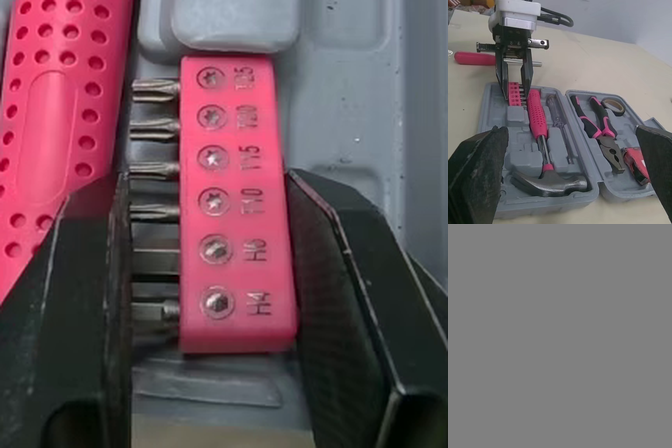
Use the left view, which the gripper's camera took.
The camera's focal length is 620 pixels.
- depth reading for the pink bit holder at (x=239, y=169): 4 inches
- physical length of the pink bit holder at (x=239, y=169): 2 inches
